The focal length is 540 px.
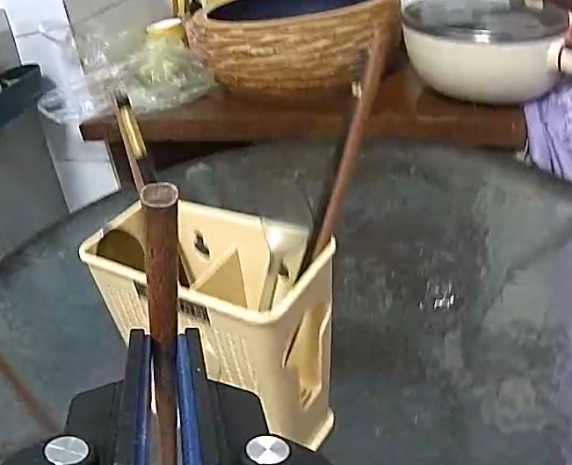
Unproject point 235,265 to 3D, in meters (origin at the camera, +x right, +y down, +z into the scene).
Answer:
(-0.032, 0.021, 0.339)

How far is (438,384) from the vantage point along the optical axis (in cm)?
39.3

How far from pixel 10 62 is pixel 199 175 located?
572 mm

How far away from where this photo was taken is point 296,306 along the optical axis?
0.265 metres

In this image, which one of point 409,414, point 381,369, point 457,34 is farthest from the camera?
point 457,34

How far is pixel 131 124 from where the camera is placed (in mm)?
341

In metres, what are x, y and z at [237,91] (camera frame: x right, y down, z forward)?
(-0.082, -0.250, 0.941)

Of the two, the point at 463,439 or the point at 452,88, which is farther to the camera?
the point at 452,88

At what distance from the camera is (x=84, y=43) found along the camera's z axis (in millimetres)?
954

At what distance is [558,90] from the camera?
734 millimetres

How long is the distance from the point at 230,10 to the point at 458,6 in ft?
1.536

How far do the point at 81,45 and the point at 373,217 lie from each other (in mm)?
697

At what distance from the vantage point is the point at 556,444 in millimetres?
328

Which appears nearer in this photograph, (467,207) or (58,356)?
(58,356)

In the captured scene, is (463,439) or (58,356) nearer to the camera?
(463,439)

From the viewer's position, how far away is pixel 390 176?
66.0cm

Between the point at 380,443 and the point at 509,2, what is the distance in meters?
0.736

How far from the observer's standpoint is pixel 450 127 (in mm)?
765

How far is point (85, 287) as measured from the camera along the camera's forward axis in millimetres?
543

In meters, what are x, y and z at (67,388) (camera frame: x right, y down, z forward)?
(-0.183, 0.138, 0.426)

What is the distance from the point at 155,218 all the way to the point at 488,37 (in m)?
0.724

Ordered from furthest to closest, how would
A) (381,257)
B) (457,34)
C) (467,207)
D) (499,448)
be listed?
(457,34) > (467,207) > (381,257) > (499,448)

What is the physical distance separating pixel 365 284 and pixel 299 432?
19.9cm
